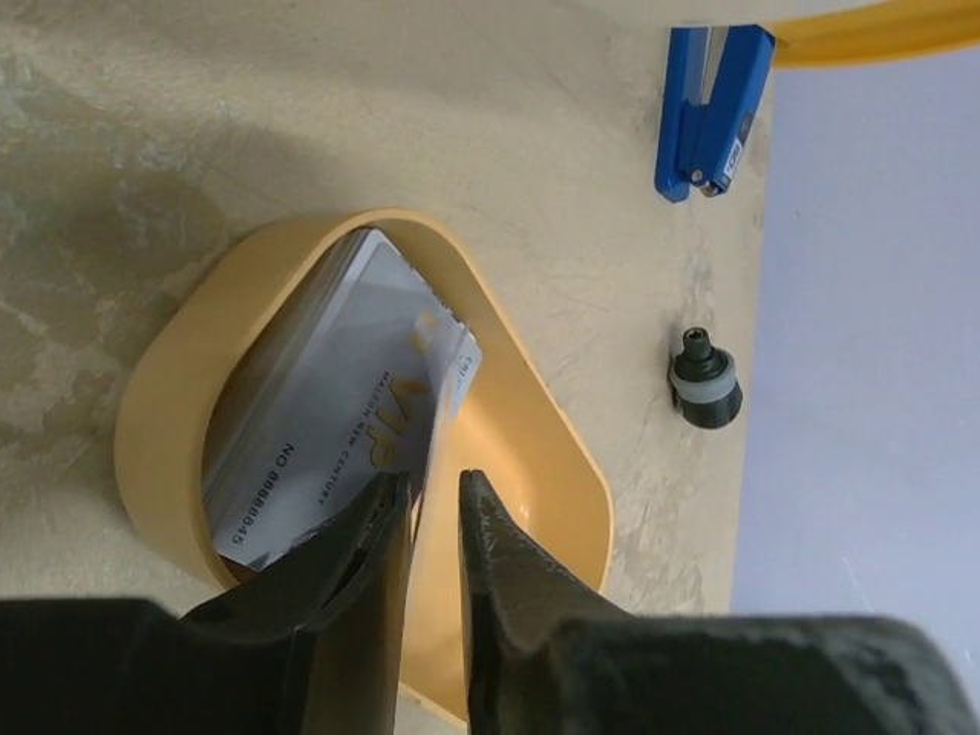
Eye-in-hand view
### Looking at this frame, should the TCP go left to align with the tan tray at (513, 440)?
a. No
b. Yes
a

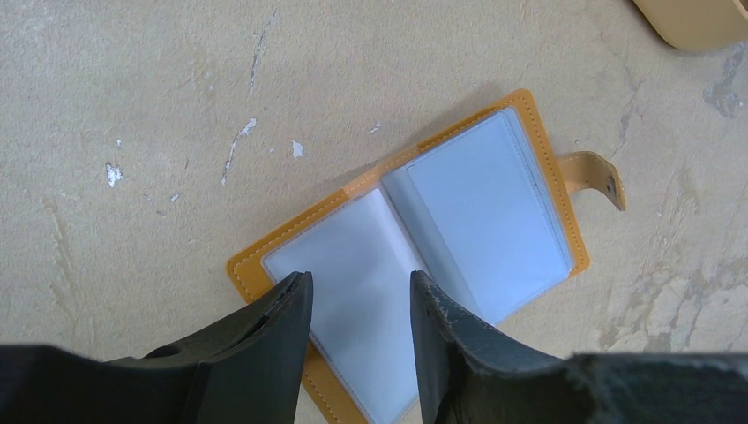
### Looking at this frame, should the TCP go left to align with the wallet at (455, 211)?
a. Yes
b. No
b

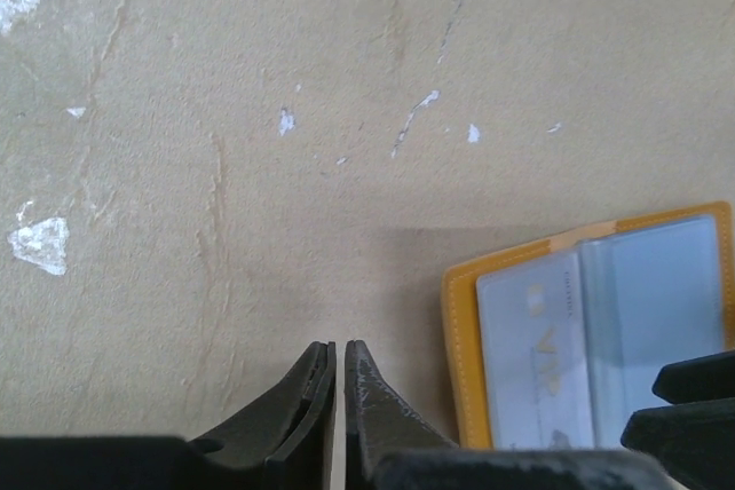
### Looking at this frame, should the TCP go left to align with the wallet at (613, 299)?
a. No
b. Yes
a

